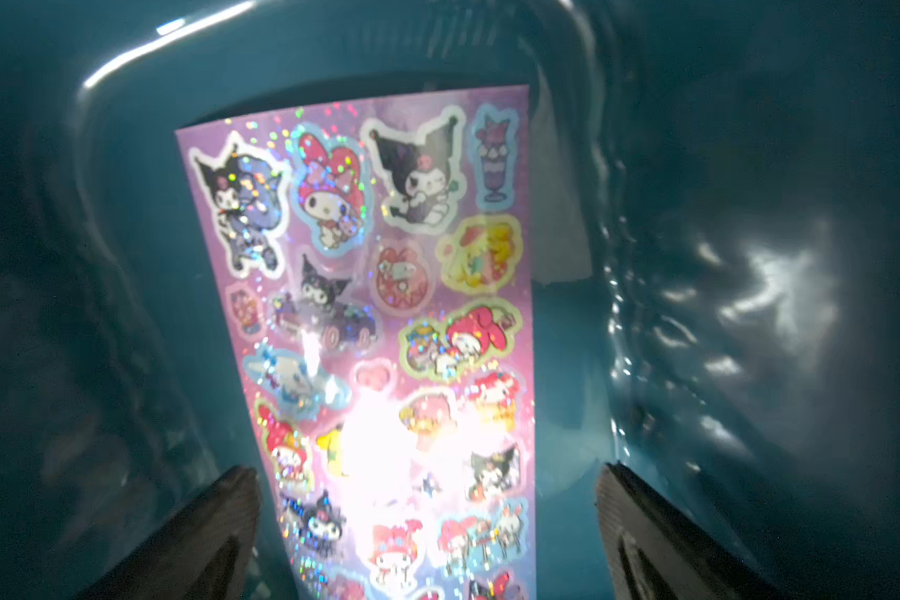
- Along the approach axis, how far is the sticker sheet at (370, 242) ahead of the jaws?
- 26 mm forward.
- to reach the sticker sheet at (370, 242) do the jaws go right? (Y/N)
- N
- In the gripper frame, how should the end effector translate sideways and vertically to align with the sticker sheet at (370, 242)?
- 14 mm left, 54 mm up.
